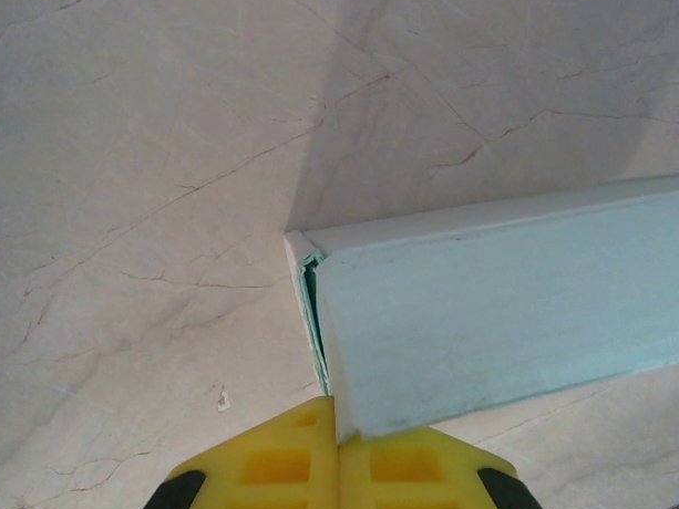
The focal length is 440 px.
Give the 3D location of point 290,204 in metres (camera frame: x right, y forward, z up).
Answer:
(-0.021, 0.188, 0.022)

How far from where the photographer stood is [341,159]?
0.191 metres

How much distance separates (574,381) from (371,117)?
0.476 ft

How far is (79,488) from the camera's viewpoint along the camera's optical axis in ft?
0.584

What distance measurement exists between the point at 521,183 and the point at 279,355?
0.468ft

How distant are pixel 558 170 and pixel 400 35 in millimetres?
103

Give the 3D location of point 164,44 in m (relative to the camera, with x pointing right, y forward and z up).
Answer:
(-0.069, 0.170, 0.083)

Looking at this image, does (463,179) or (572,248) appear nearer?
(572,248)

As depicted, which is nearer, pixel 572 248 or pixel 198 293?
pixel 572 248

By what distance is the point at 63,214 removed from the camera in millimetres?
167

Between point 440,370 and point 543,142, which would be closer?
point 440,370

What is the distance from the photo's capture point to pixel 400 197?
200 millimetres

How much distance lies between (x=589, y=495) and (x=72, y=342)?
0.918 feet

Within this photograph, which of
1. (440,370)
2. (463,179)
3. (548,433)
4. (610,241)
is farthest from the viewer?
(548,433)

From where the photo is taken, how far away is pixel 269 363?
193 millimetres

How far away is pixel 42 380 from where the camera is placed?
17.1 centimetres

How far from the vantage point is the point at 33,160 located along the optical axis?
0.163 meters

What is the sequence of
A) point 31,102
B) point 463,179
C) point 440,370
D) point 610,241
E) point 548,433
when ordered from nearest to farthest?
1. point 440,370
2. point 610,241
3. point 31,102
4. point 463,179
5. point 548,433

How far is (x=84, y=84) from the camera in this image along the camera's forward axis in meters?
0.165

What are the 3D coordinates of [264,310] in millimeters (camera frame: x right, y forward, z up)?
(-33, 190, -24)

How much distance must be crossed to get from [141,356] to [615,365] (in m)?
0.168

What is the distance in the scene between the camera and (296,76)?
0.183 metres

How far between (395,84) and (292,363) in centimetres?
13.3
